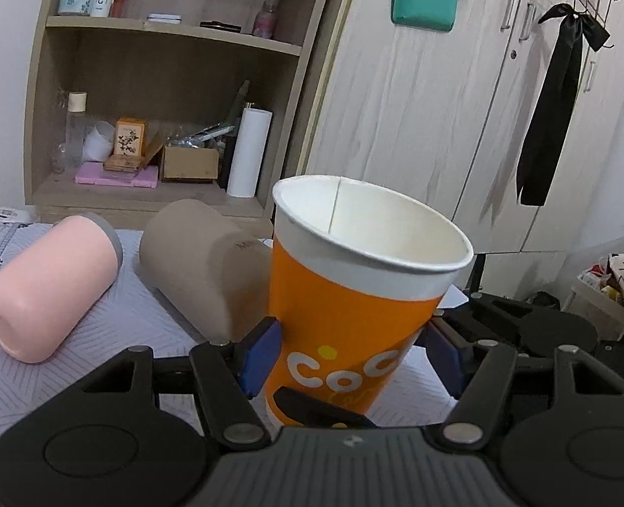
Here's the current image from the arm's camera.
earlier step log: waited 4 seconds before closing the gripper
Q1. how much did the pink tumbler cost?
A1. i can't tell its price from a photo.

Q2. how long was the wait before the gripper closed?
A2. 4 seconds

Q3. Depth reading at pixel x=621, y=235 (centimetres)?
A3. 97 centimetres.

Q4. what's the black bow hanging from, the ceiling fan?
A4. no, a wire rack by the cabinet

Q5. How far does pixel x=39, y=138 lie from the point of view of this shot (centimetres)?
A5. 52 centimetres.

Q6. what depth is the spot located at x=95, y=355 at
[centimetres]
A6. 21 centimetres.

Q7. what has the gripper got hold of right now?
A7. it's holding an orange and white paper cup between its fingers.

